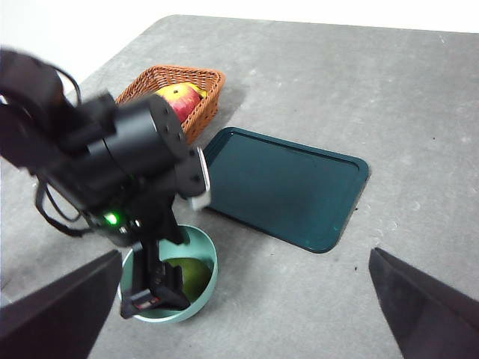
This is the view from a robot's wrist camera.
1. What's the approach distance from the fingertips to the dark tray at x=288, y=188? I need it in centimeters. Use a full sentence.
Measured along the approach axis, the fingertips are short of the dark tray at x=288, y=188 by 35.3 cm.
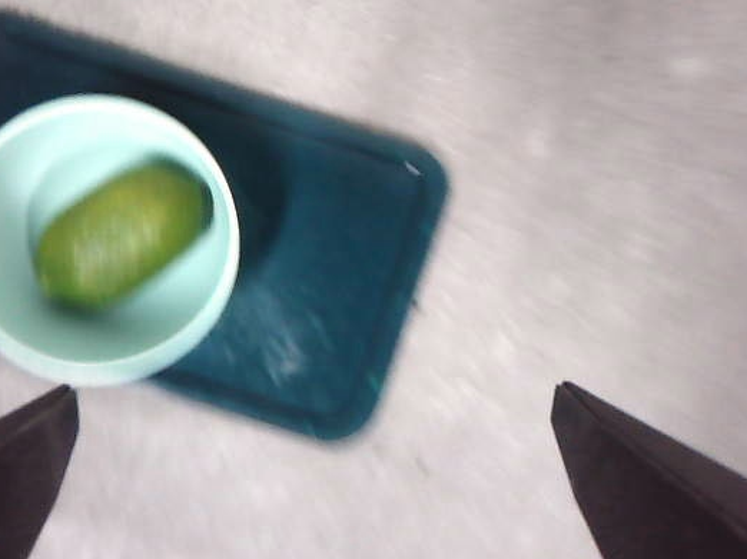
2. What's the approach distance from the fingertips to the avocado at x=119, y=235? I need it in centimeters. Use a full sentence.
Measured along the approach axis, the fingertips are short of the avocado at x=119, y=235 by 16.2 cm.
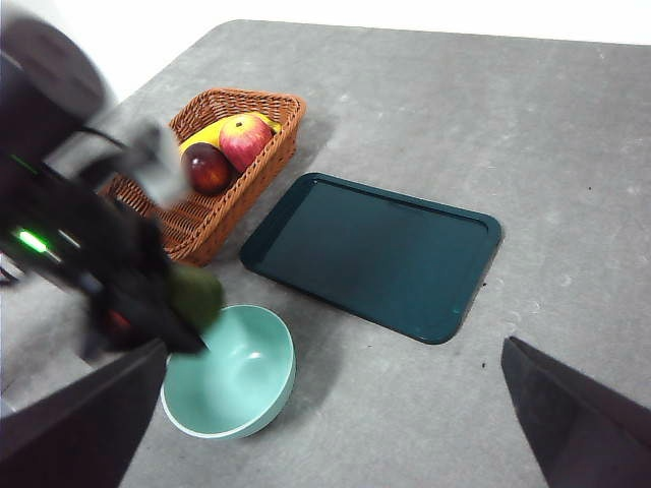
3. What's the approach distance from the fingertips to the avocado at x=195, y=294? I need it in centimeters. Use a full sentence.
Measured along the approach axis, the fingertips are short of the avocado at x=195, y=294 by 20.3 cm.
